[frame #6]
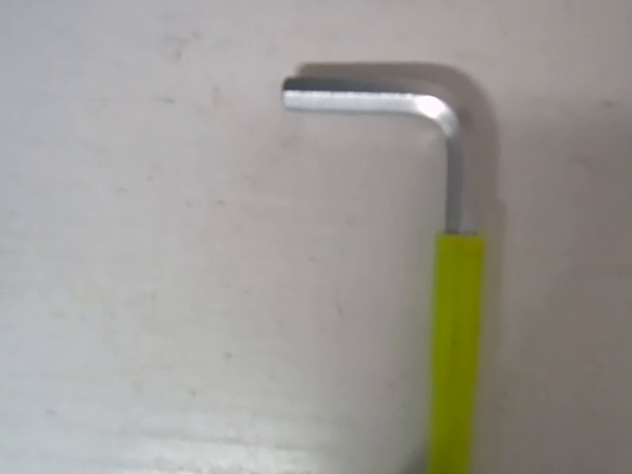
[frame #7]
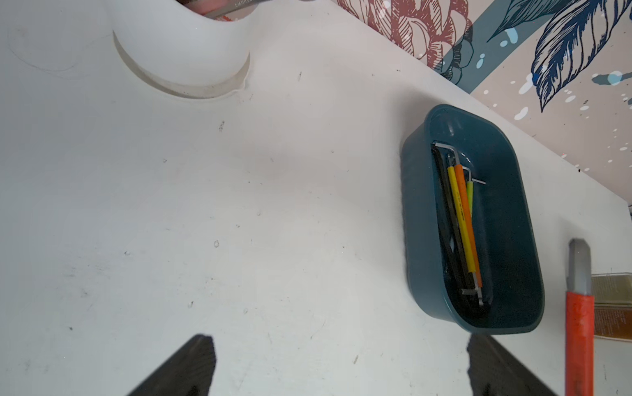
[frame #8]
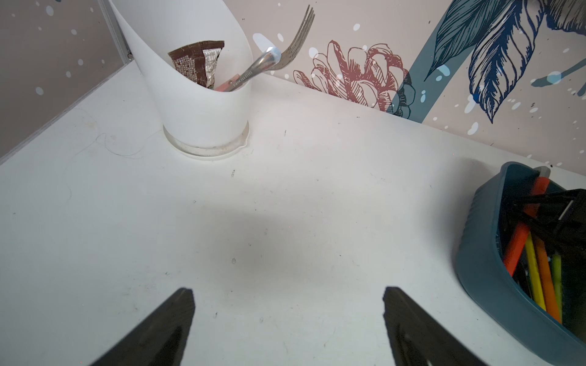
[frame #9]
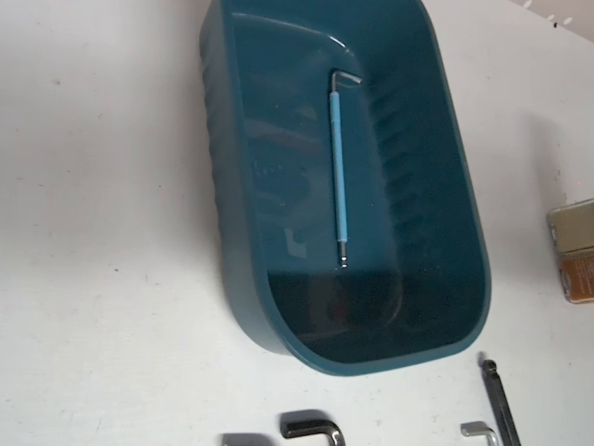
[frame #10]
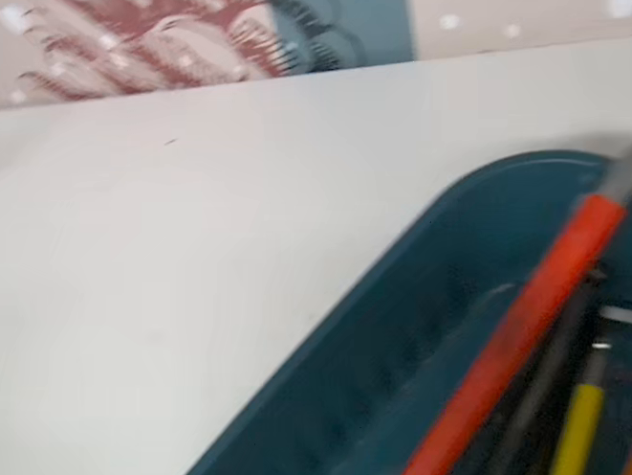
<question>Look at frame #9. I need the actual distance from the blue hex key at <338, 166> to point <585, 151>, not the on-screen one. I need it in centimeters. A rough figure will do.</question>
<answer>Around 37 cm.</answer>
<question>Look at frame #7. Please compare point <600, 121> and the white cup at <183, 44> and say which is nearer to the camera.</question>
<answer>The white cup at <183, 44>.</answer>
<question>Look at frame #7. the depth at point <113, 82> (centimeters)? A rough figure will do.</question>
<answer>Around 26 cm.</answer>
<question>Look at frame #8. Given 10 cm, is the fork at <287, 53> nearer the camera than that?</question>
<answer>No.</answer>
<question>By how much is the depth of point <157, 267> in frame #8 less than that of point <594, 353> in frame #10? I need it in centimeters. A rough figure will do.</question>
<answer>5 cm.</answer>
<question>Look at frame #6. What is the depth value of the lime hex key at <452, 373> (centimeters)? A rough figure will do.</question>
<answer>Around 8 cm.</answer>
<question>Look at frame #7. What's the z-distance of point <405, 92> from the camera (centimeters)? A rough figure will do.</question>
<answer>Around 41 cm.</answer>
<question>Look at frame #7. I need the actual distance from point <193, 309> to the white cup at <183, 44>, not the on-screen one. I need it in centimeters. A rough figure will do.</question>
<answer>Around 19 cm.</answer>
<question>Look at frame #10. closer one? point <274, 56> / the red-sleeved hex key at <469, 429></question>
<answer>The red-sleeved hex key at <469, 429>.</answer>
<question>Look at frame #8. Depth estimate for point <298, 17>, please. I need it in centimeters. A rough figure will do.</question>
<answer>Around 37 cm.</answer>
